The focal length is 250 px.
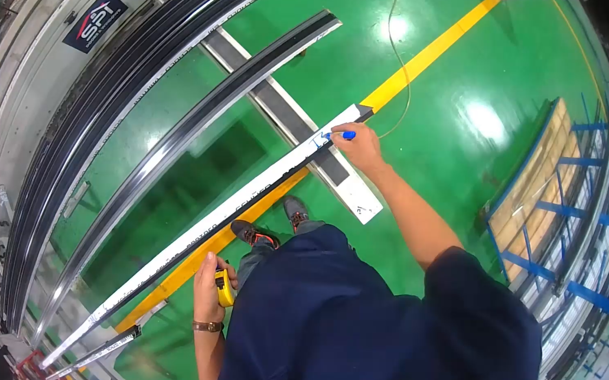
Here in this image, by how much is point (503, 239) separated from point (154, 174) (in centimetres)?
215.1

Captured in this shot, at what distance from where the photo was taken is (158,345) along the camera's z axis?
1.682 m

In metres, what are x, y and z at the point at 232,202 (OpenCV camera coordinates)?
(-0.191, 0.034, 0.651)

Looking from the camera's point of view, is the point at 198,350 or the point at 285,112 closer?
the point at 198,350

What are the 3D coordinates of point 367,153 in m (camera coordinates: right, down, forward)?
(0.129, -0.075, 0.501)

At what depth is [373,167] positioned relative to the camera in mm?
493

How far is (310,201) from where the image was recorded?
1.548 m

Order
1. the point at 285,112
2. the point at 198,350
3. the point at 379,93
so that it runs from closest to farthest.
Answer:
the point at 198,350 → the point at 285,112 → the point at 379,93

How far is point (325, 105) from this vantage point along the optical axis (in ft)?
4.725

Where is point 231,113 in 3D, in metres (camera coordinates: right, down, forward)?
(-0.427, -0.453, 1.398)

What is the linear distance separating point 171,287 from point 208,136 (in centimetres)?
110.1

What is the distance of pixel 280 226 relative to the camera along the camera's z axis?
1522 mm

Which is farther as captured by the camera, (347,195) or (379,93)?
(379,93)

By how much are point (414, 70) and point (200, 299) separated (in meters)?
1.854

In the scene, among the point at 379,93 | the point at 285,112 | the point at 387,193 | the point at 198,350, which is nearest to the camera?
the point at 198,350

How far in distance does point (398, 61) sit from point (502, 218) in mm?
1502

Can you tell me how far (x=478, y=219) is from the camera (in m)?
1.574

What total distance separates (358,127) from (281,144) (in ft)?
3.226

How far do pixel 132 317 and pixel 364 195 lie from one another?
2.226 meters

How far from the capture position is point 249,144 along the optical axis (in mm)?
1468

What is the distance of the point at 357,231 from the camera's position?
152.0 centimetres

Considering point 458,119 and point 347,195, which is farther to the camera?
point 458,119

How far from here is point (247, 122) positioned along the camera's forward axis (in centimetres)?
142.1
